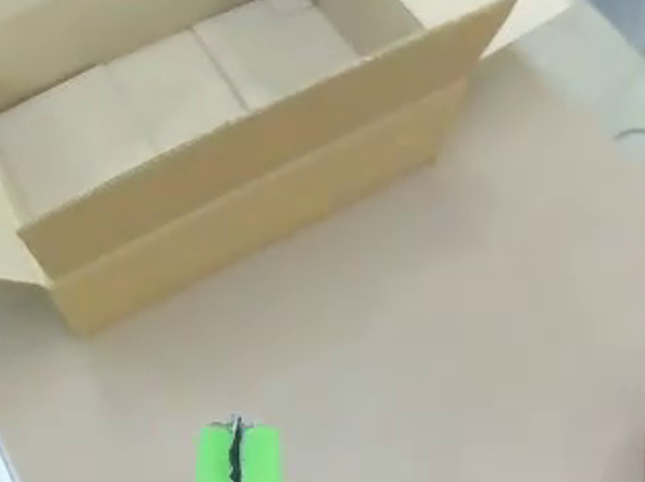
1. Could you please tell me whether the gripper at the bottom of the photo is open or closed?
It looks closed.
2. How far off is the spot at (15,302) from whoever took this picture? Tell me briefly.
Somewhere near 57.4 centimeters.
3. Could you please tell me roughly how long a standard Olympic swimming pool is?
A standard Olympic swimming pool is 50 metres long.
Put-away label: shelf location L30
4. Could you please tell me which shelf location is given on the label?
Shelf location L30.
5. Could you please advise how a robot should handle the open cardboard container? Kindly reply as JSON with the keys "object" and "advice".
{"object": "open cardboard container", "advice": "Support it from underneath or by its side walls, and avoid pulling on the loose flaps."}
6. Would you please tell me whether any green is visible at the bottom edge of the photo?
Yes, there is bright green at the bottom edge.
